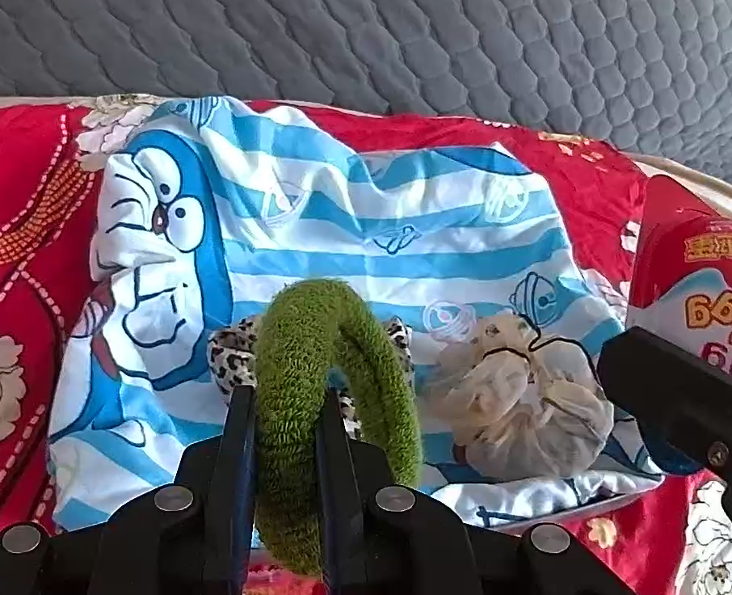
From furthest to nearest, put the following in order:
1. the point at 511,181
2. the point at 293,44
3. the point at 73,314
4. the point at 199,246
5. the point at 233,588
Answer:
the point at 293,44 > the point at 511,181 > the point at 199,246 > the point at 73,314 > the point at 233,588

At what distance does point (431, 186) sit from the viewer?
0.313 metres

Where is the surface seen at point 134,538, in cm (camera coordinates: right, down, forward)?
(-3.4, 3.8, 6.5)

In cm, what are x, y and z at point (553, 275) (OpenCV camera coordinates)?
(12.8, -1.4, 32.3)

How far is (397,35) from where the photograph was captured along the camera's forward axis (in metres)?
0.501

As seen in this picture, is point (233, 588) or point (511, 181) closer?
point (233, 588)

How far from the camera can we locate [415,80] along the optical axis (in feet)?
1.768

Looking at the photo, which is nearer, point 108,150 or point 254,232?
point 254,232

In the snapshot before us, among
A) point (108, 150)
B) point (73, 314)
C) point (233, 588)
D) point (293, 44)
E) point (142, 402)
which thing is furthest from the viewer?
point (293, 44)

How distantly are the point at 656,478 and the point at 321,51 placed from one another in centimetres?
48.9

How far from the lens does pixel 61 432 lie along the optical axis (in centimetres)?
16.9

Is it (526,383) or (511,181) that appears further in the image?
(511,181)

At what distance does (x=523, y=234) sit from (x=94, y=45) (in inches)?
17.58

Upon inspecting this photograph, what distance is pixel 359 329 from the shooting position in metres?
0.150

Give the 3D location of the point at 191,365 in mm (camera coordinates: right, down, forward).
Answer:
(-92, 37, 255)

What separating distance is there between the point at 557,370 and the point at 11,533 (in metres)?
0.233

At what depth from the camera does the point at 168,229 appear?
0.278 meters

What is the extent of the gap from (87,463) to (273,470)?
0.100 meters

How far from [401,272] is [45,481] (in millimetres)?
249

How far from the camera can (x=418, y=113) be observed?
565mm

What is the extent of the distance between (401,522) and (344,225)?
0.258 metres

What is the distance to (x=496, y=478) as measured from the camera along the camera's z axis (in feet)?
0.740

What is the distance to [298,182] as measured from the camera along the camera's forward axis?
0.301m
